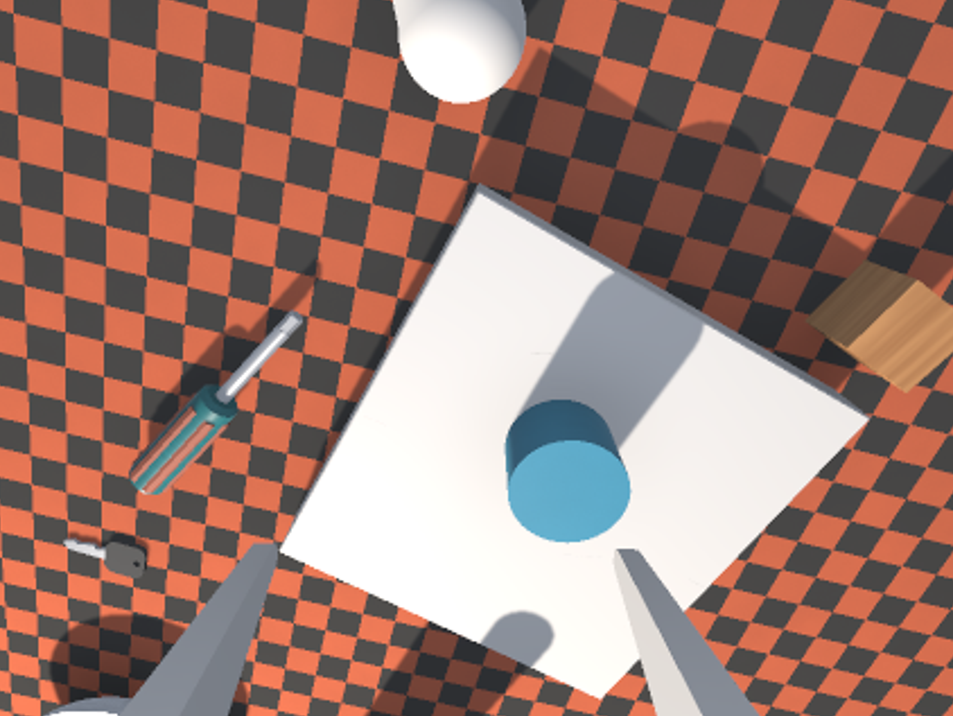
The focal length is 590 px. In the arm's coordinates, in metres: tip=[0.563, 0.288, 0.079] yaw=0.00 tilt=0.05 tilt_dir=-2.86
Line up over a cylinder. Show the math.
Cylinder: pixel (565, 473)
Spot straight below the gripper: (464, 336)
Offset right in the image ≈ 0.044 m
Offset up in the image ≈ -0.044 m
Image right, in the arm's axes = (cos(yaw), sin(yaw)) = (cos(0.00), sin(0.00)) = (1.000, 0.000)
Image up, in the arm's axes = (-sin(yaw), cos(yaw)) = (0.000, 1.000)
Move = offset right * image right + offset up * image up = 0.044 * (1.000, 0.000) + (-0.044) * (0.000, 1.000) = (0.044, -0.044) m
New position = tip + move = (0.563, 0.288) + (0.044, -0.044) = (0.607, 0.244) m
Length of the move = sqrt(0.044^2 + (-0.044)^2) = 0.062 m
Already lined up (within 0.02 m)? 0.062 >= 0.02, so no
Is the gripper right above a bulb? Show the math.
Bulb: pixel (450, 10)
Spot straight below the gripper: (464, 336)
Offset right in the image ≈ -0.007 m
Offset up in the image ≈ 0.123 m
Image right, in the arm's axes = (cos(yaw), sin(yaw)) = (cos(0.00), sin(0.00)) = (1.000, 0.000)
Image up, in the arm's axes = (-sin(yaw), cos(yaw)) = (0.000, 1.000)
Move = offset right * image right + offset up * image up = -0.007 * (1.000, 0.000) + 0.123 * (0.000, 1.000) = (-0.007, 0.123) m
New position = tip + move = (0.563, 0.288) + (-0.007, 0.123) = (0.556, 0.411) m
Length of the move = sqrt((-0.007)^2 + 0.123^2) = 0.123 m
Lined up (within 0.02 m)? 0.123 >= 0.02, so no
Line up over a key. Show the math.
Key: pixel (116, 556)
Spot straight below the gripper: (464, 336)
Offset right in the image ≈ -0.207 m
Offset up in the image ≈ -0.158 m
Image right, in the arm's axes = (cos(yaw), sin(yaw)) = (cos(0.00), sin(0.00)) = (1.000, 0.000)
Image up, in the arm's axes = (-sin(yaw), cos(yaw)) = (0.000, 1.000)
Move = offset right * image right + offset up * image up = -0.207 * (1.000, 0.000) + (-0.158) * (0.000, 1.000) = (-0.207, -0.158) m
New position = tip + move = (0.563, 0.288) + (-0.207, -0.158) = (0.356, 0.130) m
Length of the move = sqrt((-0.207)^2 + (-0.158)^2) = 0.260 m
Already lined up (within 0.02 m)? 0.260 >= 0.02, so no
